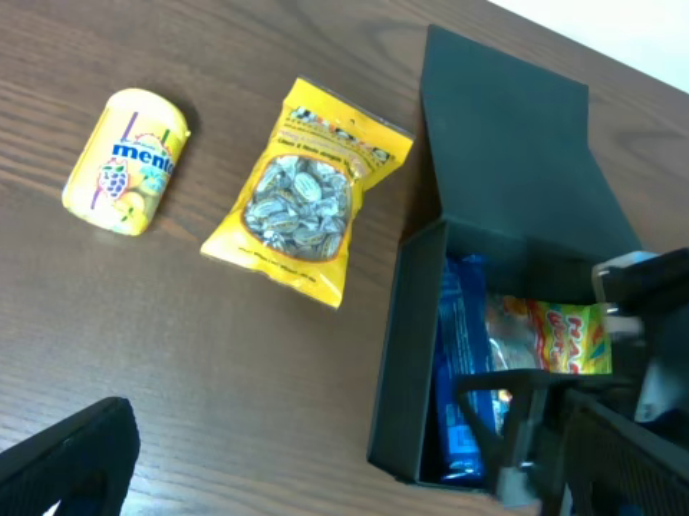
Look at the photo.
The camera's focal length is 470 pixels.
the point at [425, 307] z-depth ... 13.1 in
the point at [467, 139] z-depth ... 16.4 in
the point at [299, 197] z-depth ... 14.2 in
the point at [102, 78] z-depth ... 14.5 in
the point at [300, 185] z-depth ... 14.2 in
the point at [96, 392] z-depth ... 12.6 in
